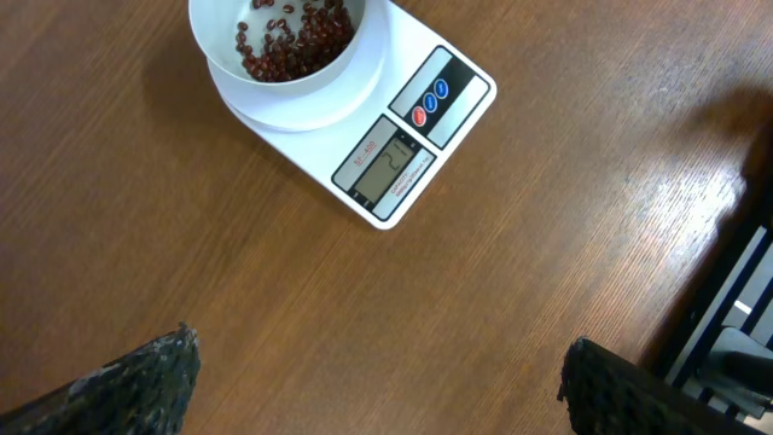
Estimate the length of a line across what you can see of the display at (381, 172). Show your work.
Real size ≈ 5.1 cm
Edges: (364, 195), (404, 145)
Apparent size = √((404 - 364)² + (195 - 145)²) = 64 px
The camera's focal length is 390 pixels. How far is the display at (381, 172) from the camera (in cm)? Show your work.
Distance = focal length · real size / apparent size = 390 · 5.1 / 64 = 31.1 cm
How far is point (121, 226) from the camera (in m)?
0.337
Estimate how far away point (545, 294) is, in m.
0.313
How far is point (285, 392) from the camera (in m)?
0.314
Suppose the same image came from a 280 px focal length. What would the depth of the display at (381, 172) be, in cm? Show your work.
Distance = focal length · real size / apparent size = 280 · 5.1 / 64 = 22.3 cm
